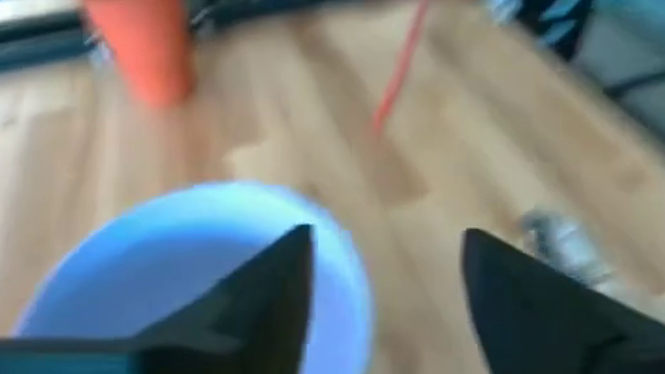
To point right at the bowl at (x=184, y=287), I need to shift 10.7 centimeters to the left and 9.3 centimeters down.
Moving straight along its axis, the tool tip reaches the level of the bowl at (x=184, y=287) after 12.3 centimeters.
